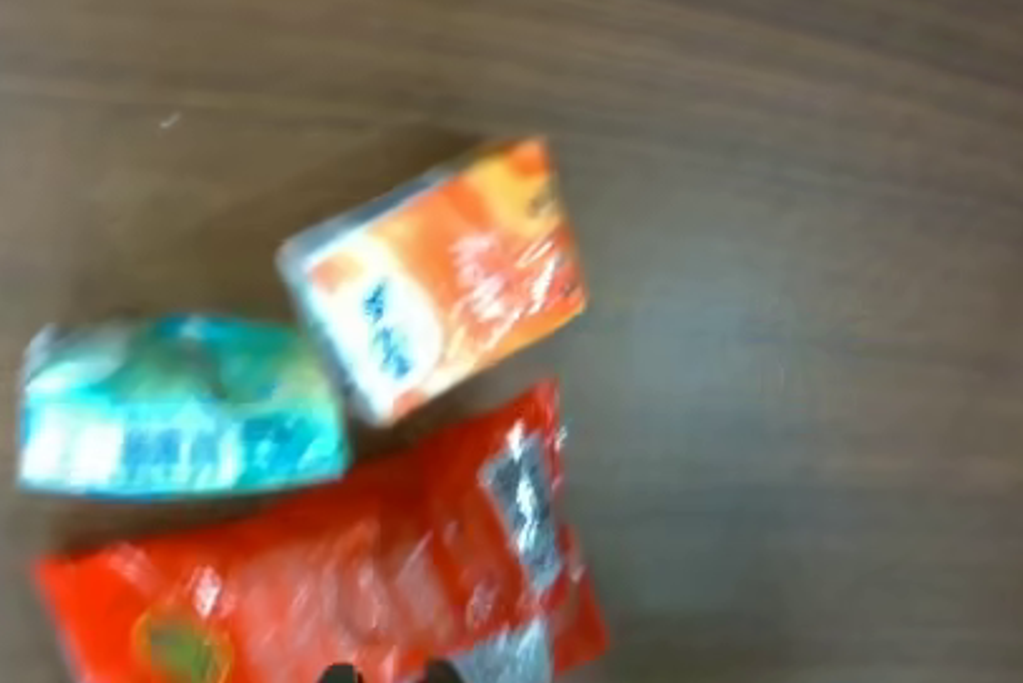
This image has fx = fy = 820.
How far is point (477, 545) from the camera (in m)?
0.231
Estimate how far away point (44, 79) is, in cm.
20.2
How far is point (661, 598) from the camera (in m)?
0.305
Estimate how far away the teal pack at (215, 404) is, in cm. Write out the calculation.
Actual size ≈ 7.1 cm
Edges: (23, 413), (333, 399)
Size in pixels = √((333 - 23)² + (413 - 399)²) = 310 px
Distance from the camera = focal length · actual size / size in pixels = 820 · 7.1 / 310 = 18.8 cm
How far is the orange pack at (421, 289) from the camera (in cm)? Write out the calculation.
Actual size ≈ 7.4 cm
Edges: (322, 339), (565, 218)
Size in pixels = √((565 - 322)² + (339 - 218)²) = 271 px
Distance from the camera = focal length · actual size / size in pixels = 820 · 7.4 / 271 = 22.4 cm
